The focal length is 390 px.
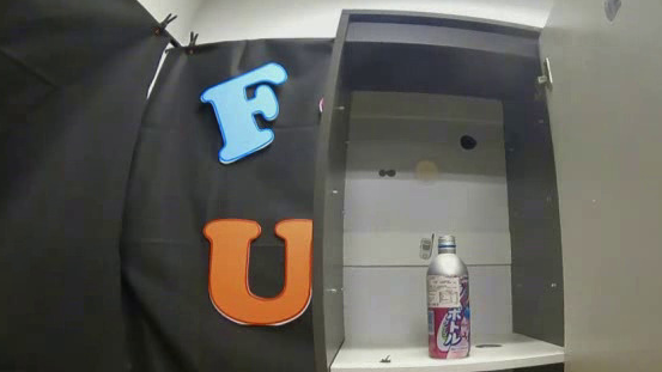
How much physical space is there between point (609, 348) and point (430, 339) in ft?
0.794

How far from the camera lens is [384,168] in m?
0.769

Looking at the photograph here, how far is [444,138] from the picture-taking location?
2.566ft

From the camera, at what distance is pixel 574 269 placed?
0.398m

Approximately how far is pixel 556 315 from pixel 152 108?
3.929ft

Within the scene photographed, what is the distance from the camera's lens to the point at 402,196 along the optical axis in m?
0.745

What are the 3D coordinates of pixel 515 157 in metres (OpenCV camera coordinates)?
(0.353, -0.073, 0.686)

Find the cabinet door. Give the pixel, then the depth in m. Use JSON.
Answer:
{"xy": [653, 224], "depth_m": 0.251}

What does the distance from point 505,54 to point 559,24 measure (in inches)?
4.39

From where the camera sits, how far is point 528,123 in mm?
614

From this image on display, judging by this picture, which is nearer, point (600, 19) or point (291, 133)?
point (600, 19)

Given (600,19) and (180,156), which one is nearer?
(600,19)

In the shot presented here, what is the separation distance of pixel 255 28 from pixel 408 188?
94.8cm

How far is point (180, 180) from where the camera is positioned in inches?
39.09

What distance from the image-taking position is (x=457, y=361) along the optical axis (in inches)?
16.63

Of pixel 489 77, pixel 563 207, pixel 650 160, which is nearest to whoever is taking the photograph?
pixel 650 160

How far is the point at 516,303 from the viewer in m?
0.619

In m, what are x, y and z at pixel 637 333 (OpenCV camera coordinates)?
(0.280, 0.153, 0.246)
